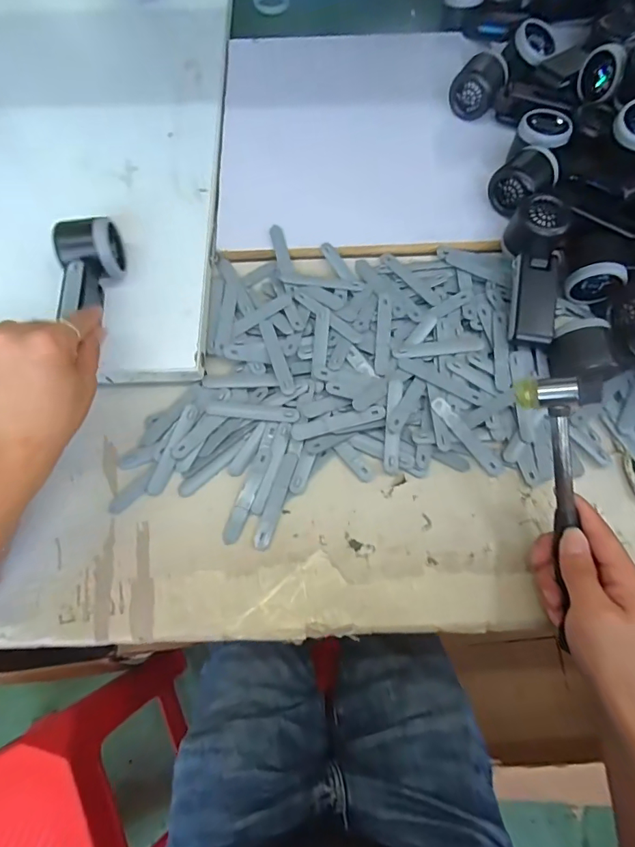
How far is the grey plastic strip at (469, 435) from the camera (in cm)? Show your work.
Edges: (435, 398), (499, 473)
Physical size ≈ 9.9 cm
Apparent size = √((499 - 435)² + (473 - 398)²) = 99 px
Focal length ≈ 430 px
Depth = focal length × physical size / apparent size = 430 × 9.9 / 99 = 43.0 cm
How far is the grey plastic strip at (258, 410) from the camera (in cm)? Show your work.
Edges: (206, 407), (299, 416)
Physical size ≈ 9.7 cm
Apparent size = √((299 - 206)² + (416 - 407)²) = 93 px
Depth = focal length × physical size / apparent size = 430 × 9.7 / 93 = 44.8 cm
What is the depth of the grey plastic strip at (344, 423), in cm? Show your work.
Edges: (291, 433), (385, 413)
Physical size ≈ 9.7 cm
Apparent size = √((385 - 291)² + (433 - 413)²) = 96 px
Depth = focal length × physical size / apparent size = 430 × 9.7 / 96 = 43.4 cm
